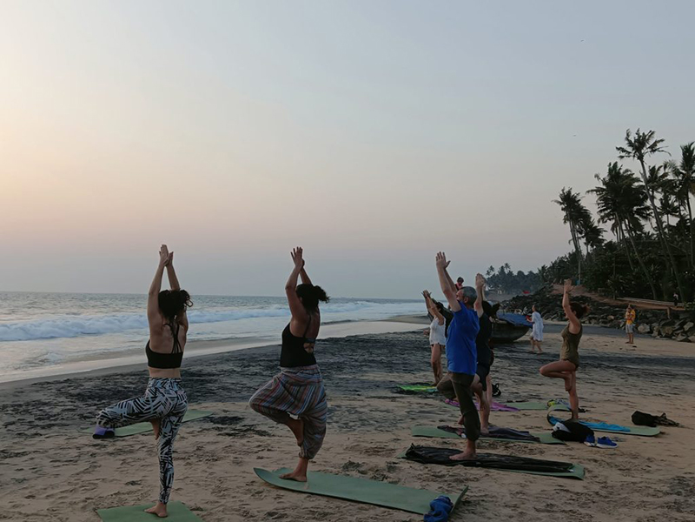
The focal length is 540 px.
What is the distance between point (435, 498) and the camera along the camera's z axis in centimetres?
489

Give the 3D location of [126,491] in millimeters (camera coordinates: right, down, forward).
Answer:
(-2062, 2151, 5066)

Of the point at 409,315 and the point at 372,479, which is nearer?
the point at 372,479

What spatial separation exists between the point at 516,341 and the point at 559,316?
21.8 meters

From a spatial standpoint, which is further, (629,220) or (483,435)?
(629,220)

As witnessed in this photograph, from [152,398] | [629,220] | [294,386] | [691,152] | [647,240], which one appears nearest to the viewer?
[152,398]

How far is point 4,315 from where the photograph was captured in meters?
44.8

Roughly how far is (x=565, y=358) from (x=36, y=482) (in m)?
6.87

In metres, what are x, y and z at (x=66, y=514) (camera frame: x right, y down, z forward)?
(-2.34, 2.11, 4.52)

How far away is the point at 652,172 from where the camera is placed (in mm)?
45438

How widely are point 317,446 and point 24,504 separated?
259 cm

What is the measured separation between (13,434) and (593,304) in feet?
142

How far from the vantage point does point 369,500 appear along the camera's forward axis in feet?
15.9

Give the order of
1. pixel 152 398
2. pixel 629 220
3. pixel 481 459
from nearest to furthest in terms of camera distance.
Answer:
pixel 152 398
pixel 481 459
pixel 629 220

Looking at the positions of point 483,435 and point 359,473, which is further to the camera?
point 483,435

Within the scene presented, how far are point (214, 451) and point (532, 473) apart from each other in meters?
3.61

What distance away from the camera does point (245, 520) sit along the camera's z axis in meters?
4.42

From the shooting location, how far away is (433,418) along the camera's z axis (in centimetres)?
854

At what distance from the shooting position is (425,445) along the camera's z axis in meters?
6.88

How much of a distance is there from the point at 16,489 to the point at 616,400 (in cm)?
1012

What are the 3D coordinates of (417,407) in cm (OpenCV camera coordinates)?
(122, 256, 949)

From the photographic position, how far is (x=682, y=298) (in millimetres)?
36000

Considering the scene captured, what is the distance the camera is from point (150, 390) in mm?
4078
